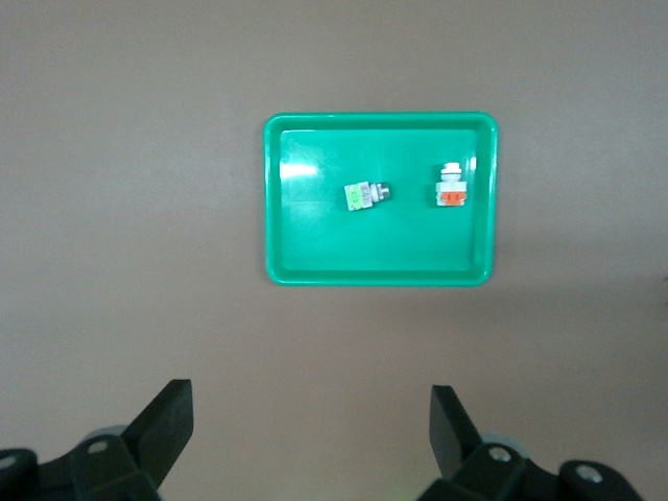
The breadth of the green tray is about 338mm.
